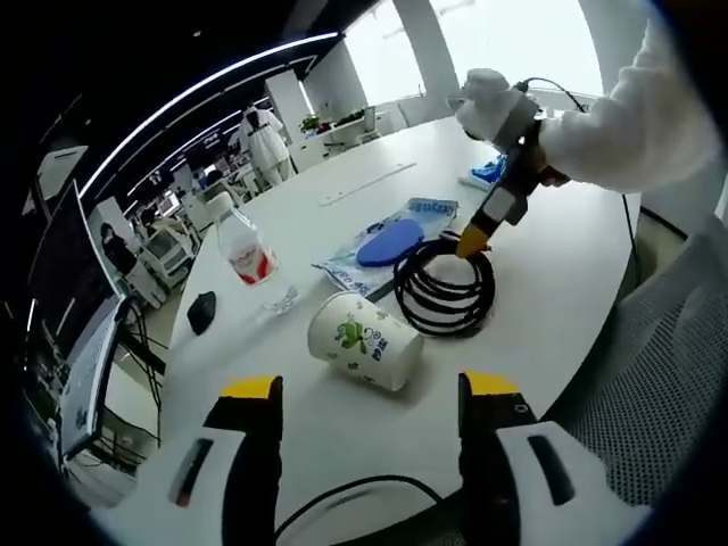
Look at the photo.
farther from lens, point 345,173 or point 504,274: point 345,173
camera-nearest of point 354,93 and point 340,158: point 340,158
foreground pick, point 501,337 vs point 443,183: point 501,337
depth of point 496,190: 7.1 inches
